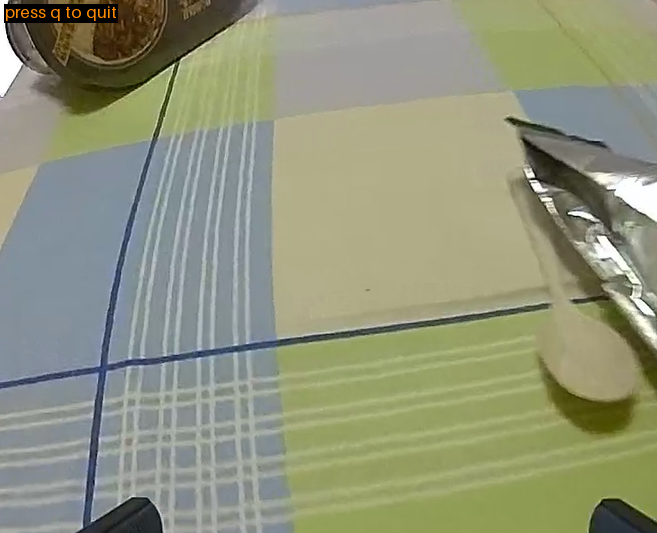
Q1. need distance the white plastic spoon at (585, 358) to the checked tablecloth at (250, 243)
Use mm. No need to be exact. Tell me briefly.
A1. Estimated: 153 millimeters.

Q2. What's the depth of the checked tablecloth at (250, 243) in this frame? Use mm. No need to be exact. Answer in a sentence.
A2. It's about 297 millimeters away.

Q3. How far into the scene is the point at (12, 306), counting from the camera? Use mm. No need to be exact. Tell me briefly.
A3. Around 285 millimeters.

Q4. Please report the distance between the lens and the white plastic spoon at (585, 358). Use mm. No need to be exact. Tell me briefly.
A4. 230 millimeters or so.

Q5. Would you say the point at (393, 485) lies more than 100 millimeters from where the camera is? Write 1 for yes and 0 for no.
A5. 1

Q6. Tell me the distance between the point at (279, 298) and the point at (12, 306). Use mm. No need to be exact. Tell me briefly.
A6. ~130 millimeters

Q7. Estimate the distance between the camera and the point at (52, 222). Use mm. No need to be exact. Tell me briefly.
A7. 327 millimeters or so.

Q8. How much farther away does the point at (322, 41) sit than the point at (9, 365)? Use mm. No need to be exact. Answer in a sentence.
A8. The gap is 195 millimeters.

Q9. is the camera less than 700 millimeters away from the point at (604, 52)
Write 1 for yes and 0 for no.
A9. 1

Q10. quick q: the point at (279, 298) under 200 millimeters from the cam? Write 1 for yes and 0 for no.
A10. 0

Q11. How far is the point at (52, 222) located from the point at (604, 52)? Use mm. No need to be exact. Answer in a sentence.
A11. I'd say 373 millimeters.

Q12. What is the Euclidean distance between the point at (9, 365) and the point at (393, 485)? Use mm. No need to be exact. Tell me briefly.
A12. Around 171 millimeters.

